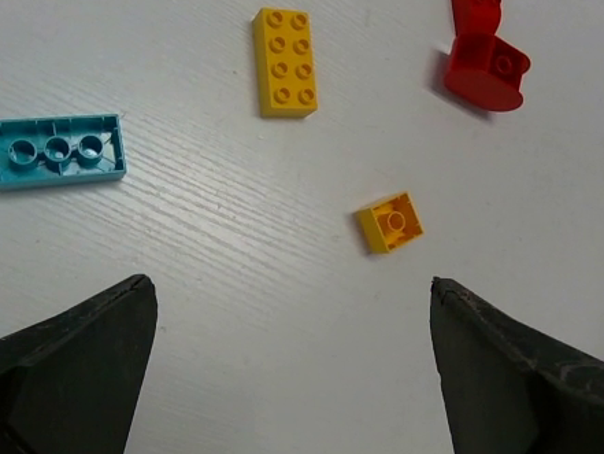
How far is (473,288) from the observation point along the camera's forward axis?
0.398 m

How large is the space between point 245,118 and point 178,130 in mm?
43

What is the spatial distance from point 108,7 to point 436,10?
240mm

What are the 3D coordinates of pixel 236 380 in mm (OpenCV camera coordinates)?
(-39, 91, 319)

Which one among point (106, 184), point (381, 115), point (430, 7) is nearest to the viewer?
point (106, 184)

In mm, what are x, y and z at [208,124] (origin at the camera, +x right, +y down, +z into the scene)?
(-56, -62, 328)

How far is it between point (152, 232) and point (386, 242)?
150 millimetres

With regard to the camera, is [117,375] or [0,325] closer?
[117,375]

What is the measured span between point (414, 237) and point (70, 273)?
209 millimetres

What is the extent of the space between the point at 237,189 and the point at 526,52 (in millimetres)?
283

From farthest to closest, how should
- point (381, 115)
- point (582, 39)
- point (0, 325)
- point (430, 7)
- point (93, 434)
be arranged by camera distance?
point (582, 39) > point (430, 7) > point (381, 115) > point (0, 325) > point (93, 434)

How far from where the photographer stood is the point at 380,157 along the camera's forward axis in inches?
14.80

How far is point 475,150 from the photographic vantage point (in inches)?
16.22

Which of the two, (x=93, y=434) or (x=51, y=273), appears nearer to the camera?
(x=93, y=434)

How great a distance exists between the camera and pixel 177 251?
31.3 centimetres

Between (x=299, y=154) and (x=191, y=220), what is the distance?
8.4 cm

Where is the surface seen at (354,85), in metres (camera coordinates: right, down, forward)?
(0.036, -0.098, 0.373)

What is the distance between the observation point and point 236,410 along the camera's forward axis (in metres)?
0.317

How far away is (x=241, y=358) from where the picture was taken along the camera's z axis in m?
0.322

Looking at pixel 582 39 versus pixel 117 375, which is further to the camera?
pixel 582 39

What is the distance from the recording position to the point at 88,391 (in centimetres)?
10.7

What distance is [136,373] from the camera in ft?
0.447

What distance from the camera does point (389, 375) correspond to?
36.2 cm
